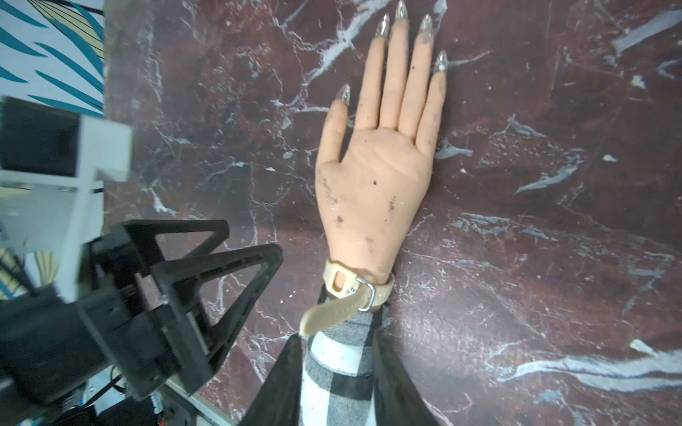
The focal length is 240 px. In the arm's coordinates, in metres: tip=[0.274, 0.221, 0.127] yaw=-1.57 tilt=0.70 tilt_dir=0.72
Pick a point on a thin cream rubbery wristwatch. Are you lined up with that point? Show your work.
Thin cream rubbery wristwatch: pixel (358, 295)
Going straight down, the gripper lands at: (405, 281)
Gap right in the image: about -0.015 m
Gap up in the image: about 0.002 m
Image right, in the arm's axes = (cos(yaw), sin(yaw)) = (cos(-1.57), sin(-1.57)) = (0.001, -1.000)
Image up, in the arm's axes = (-sin(yaw), cos(yaw)) = (1.000, 0.001)
Move = gap right * image right + gap up * image up = -0.015 * (0.001, -1.000) + 0.002 * (1.000, 0.001) = (0.002, 0.015) m
New position = tip + move = (0.274, 0.221) + (0.002, 0.015) = (0.276, 0.236) m
Distance to move = sqrt(0.002^2 + 0.015^2) = 0.015 m
Lined up (within 0.02 m)? 0.015 < 0.02, so yes
